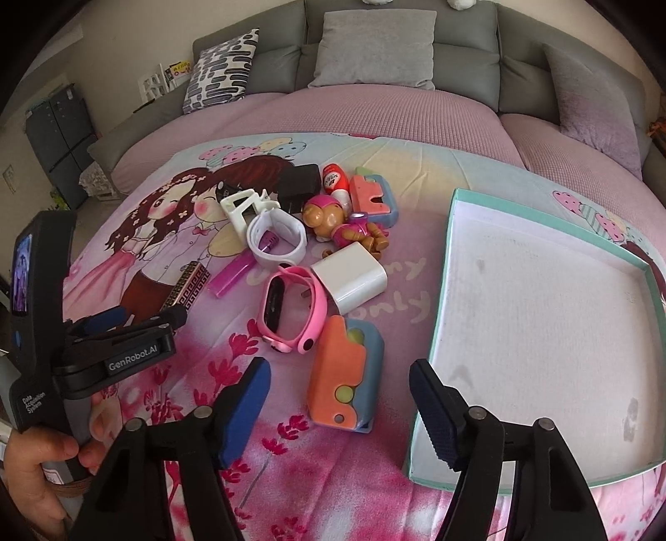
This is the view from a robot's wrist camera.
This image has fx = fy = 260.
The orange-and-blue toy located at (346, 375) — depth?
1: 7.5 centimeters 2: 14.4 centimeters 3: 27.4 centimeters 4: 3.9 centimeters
2: 14.4 centimeters
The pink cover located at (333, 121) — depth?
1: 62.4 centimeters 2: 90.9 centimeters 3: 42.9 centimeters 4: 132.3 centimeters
3: 42.9 centimeters
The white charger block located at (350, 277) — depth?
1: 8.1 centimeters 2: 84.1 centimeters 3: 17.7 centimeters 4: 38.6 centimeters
3: 17.7 centimeters
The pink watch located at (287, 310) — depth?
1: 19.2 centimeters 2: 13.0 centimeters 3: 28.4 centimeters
1: 19.2 centimeters
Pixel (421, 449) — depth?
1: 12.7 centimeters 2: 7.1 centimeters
1: 12.7 centimeters
